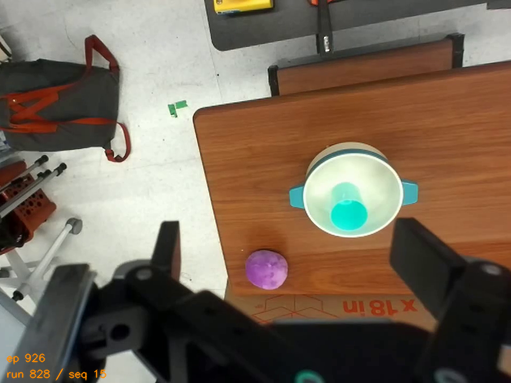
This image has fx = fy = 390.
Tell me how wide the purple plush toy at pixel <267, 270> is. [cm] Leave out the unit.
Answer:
6.8
